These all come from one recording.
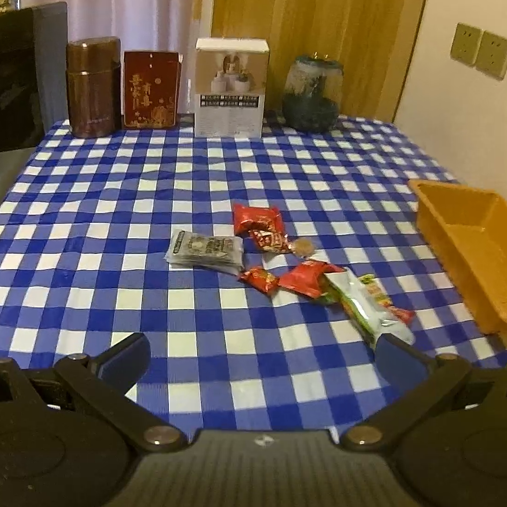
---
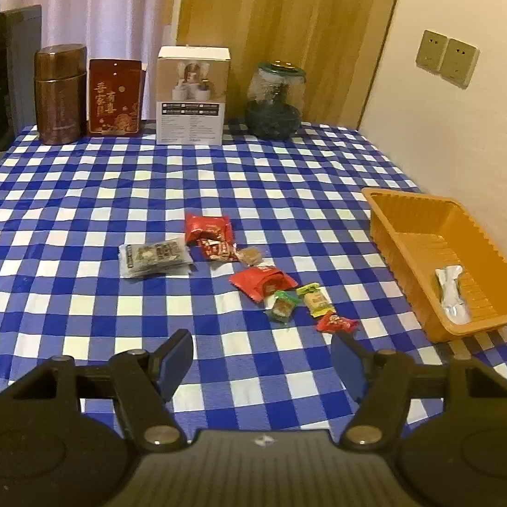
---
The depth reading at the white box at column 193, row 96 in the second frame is 23.5in.
